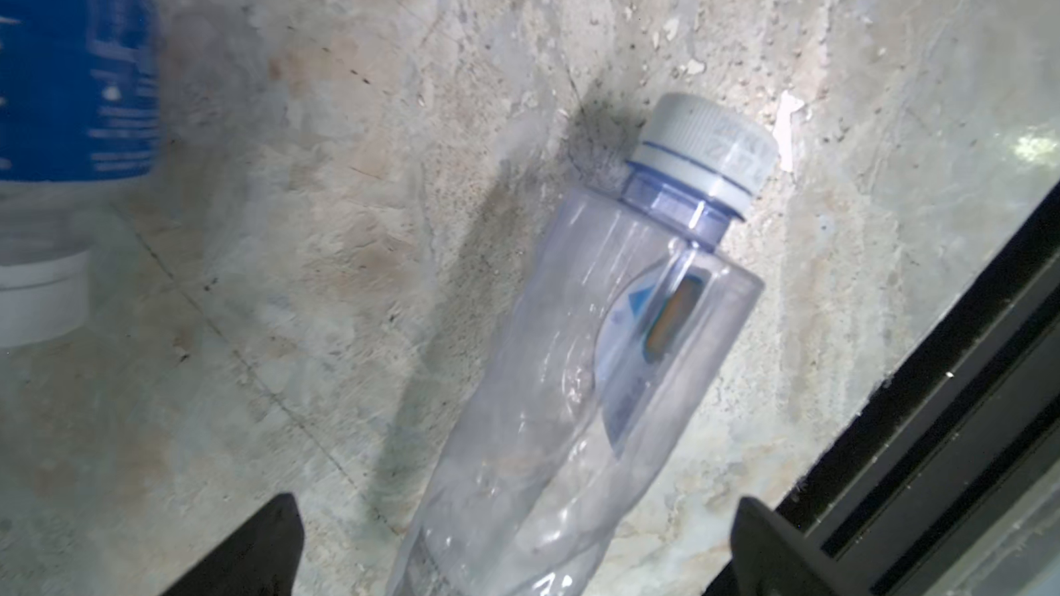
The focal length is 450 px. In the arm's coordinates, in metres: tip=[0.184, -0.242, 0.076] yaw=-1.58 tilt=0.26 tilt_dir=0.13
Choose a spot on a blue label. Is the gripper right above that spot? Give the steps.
Blue label: at (17, 29)
Where the gripper would land: (513, 465)
Error right in the picture ~ -0.099 m
Error up in the picture ~ 0.092 m
Picture right, in the arm's axes = (cos(yaw), sin(yaw)) = (cos(-1.58), sin(-1.58)) = (-0.009, -1.000)
Picture up, in the arm's axes = (-sin(yaw), cos(yaw)) = (1.000, -0.009)
Move = error right * picture right + error up * picture up = -0.099 * (-0.009, -1.000) + 0.092 * (1.000, -0.009) = (0.093, 0.098) m
Target = tip + move = (0.184, -0.242) + (0.093, 0.098) = (0.277, -0.144) m
Length of the move = sqrt(0.093**2 + 0.098**2) = 0.135 m
Lined up (within 0.02 m)? 0.135 >= 0.02, so no
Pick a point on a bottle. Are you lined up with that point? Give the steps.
Bottle: at (633, 308)
Where the gripper would land: (513, 465)
Error right in the picture ~ 0.027 m
Error up in the picture ~ 0.037 m
Picture right, in the arm's axes = (cos(yaw), sin(yaw)) = (cos(-1.58), sin(-1.58)) = (-0.009, -1.000)
Picture up, in the arm's axes = (-sin(yaw), cos(yaw)) = (1.000, -0.009)
Move = error right * picture right + error up * picture up = 0.027 * (-0.009, -1.000) + 0.037 * (1.000, -0.009) = (0.037, -0.027) m
Target = tip + move = (0.184, -0.242) + (0.037, -0.027) = (0.221, -0.269) m
Length of the move = sqrt(0.037**2 + (-0.027)**2) = 0.046 m
Lined up (within 0.02 m)? 0.046 >= 0.02, so no
